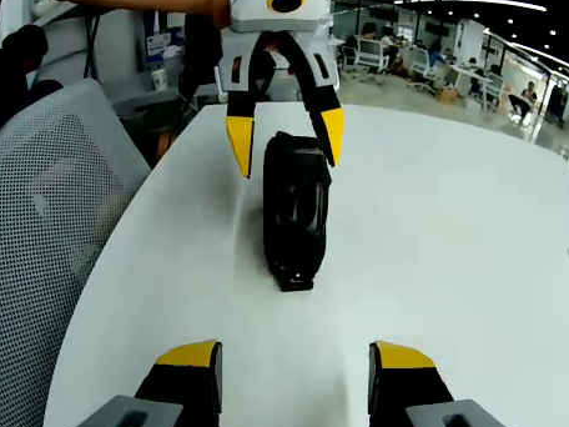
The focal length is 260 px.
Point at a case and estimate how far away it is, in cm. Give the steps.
Location: (296, 209)
Edges: (263, 211), (327, 213)
Apparent size = sqrt((327 - 263)^2 + (213 - 211)^2) = 64 px
Physical size ≈ 4.4 cm
Depth = focal length * physical size / apparent size = 260 * 4.4 / 64 = 17.9 cm
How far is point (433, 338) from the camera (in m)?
0.158
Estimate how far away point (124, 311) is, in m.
0.160
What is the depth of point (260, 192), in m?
0.276
